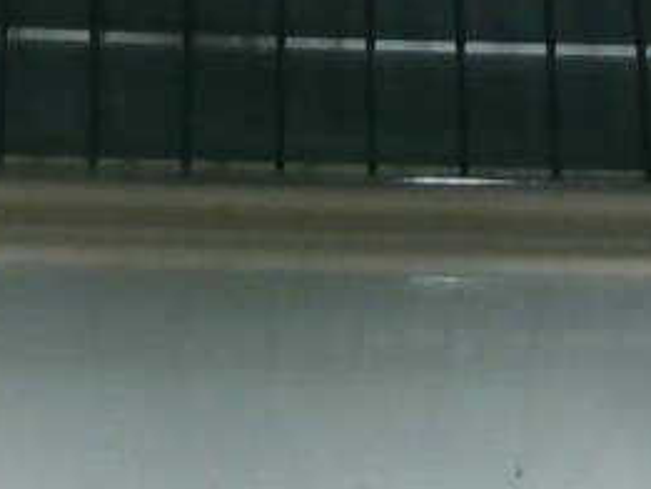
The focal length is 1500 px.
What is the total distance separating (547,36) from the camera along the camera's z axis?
1.373 feet

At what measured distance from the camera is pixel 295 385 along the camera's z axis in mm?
400

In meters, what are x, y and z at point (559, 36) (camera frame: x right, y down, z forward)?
(0.063, -0.056, 0.419)

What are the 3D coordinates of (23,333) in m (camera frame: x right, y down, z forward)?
(-0.080, 0.023, 0.397)

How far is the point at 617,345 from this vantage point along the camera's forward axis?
1.353 feet

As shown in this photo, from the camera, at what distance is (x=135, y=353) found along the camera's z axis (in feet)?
1.306

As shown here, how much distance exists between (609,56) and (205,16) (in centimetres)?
10.9

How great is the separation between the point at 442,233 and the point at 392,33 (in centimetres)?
5.5

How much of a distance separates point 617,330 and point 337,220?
0.082 m

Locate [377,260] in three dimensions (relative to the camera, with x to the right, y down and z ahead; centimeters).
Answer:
(1.4, 0.4, 41.5)

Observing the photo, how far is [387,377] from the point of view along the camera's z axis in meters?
0.403

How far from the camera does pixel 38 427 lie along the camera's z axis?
38.7 cm

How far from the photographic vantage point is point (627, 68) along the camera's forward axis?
41.8 centimetres

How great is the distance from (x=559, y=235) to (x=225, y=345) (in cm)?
9.6

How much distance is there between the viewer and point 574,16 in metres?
0.421

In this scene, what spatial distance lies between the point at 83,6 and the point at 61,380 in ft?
0.327

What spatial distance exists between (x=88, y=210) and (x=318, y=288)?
0.066 m

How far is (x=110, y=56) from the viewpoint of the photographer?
1.318ft
